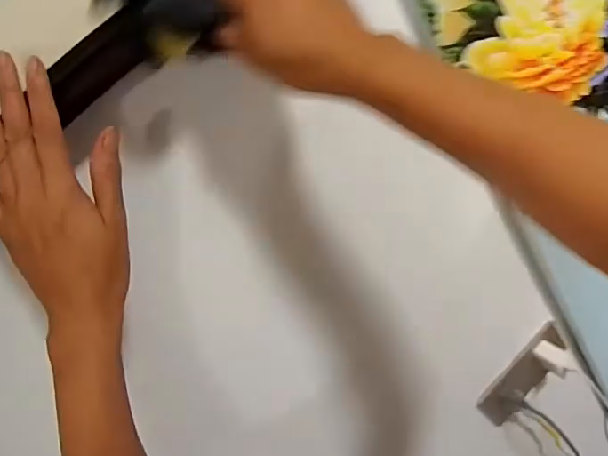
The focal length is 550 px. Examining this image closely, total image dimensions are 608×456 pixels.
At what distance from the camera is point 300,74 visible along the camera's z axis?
1.029ft

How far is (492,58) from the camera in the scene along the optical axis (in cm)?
52.4

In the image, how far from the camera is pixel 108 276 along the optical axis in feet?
1.07

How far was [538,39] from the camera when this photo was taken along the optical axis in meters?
0.54

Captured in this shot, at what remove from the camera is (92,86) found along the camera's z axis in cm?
34.6

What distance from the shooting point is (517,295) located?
69.7cm

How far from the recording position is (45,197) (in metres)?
0.31

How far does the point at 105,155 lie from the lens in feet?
1.06

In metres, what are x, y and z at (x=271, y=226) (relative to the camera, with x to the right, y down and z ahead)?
(-0.031, -0.001, 0.520)

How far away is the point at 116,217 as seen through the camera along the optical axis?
0.33 m
